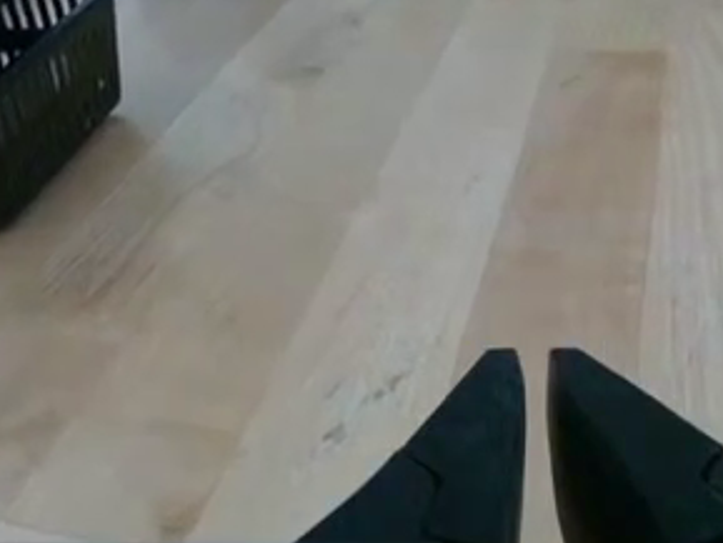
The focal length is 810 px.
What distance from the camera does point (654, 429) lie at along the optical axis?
77 mm

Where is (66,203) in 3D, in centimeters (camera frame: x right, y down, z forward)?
(-10.2, -2.4, 29.7)

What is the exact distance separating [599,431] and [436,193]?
19.7 centimetres

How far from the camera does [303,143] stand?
0.30 metres

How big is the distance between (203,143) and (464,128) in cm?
9.9

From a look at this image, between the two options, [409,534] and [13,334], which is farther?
[13,334]

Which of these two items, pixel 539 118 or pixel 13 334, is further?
pixel 539 118

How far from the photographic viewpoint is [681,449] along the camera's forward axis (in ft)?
0.24

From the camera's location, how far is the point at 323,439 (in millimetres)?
203

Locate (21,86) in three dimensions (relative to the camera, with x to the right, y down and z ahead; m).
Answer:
(-0.110, -0.061, 0.275)

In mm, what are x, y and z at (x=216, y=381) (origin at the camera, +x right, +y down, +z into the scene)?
(-38, 29, 223)

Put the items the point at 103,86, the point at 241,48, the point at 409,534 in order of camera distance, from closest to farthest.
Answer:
the point at 409,534 < the point at 103,86 < the point at 241,48

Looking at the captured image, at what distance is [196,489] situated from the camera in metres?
0.20

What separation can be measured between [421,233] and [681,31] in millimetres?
169

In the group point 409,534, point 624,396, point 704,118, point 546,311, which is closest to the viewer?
point 409,534

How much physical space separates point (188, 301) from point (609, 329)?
0.402 ft

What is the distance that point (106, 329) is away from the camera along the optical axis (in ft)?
0.80

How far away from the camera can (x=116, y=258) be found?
0.27 meters

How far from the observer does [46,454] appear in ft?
0.70

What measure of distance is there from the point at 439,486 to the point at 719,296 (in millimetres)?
177

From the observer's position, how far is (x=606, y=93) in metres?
0.30

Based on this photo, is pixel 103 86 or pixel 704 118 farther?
pixel 103 86
